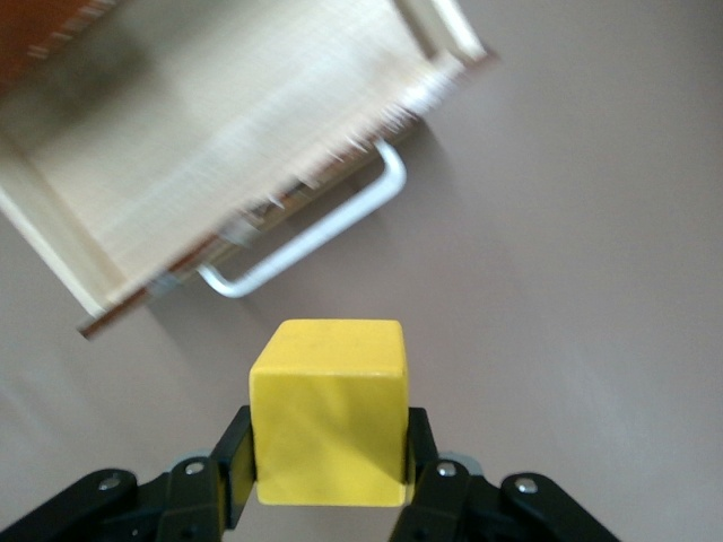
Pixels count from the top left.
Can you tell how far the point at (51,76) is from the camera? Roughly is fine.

32 cm or so.

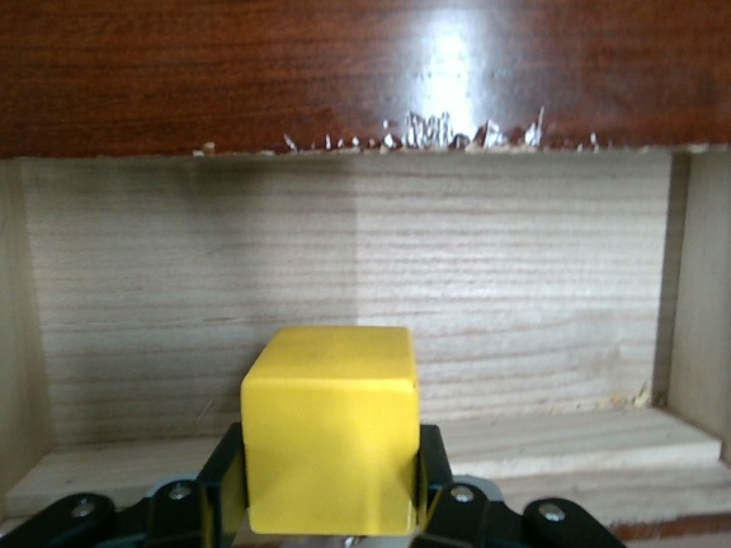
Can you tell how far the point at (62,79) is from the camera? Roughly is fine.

12 cm or so.

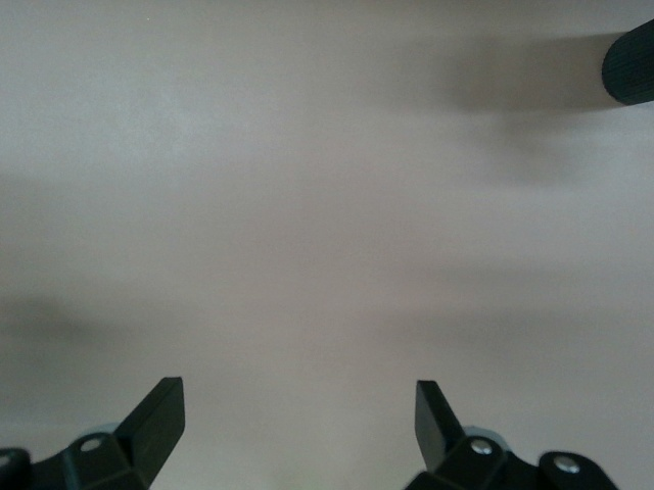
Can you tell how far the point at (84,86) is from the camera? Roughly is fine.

55 cm or so.

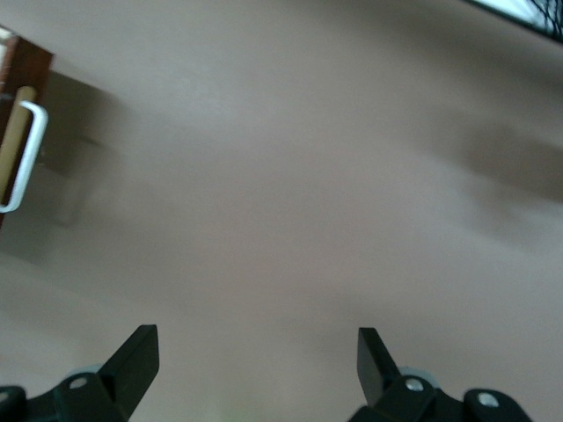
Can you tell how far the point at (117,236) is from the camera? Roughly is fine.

66 cm or so.

